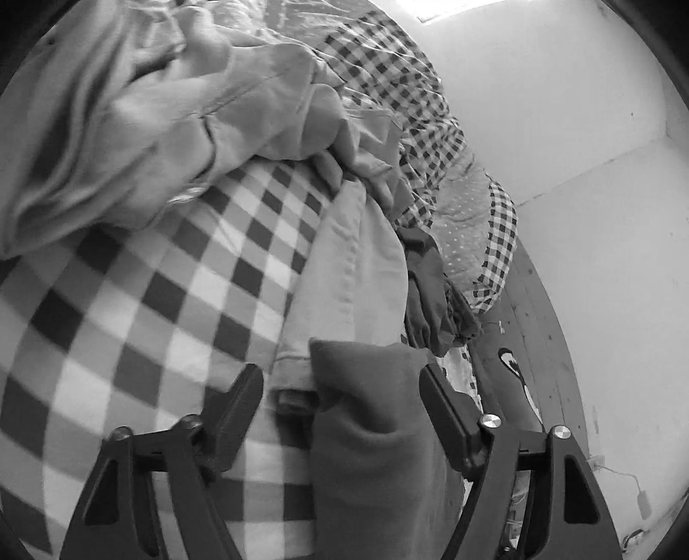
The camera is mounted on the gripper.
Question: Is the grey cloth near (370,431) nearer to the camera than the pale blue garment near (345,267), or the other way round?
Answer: The grey cloth

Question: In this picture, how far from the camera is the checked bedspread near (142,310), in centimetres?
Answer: About 11.0 cm

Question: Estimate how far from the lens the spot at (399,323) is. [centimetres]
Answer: About 28.1 cm

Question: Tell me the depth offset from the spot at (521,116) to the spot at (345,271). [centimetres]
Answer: About -54.9 cm

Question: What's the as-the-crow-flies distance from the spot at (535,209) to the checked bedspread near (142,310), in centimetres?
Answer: About 172.9 cm

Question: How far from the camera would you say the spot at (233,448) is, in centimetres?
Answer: About 7.3 cm

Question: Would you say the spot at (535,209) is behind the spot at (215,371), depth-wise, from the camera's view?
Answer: Yes

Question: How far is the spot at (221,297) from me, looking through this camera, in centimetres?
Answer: About 15.8 cm

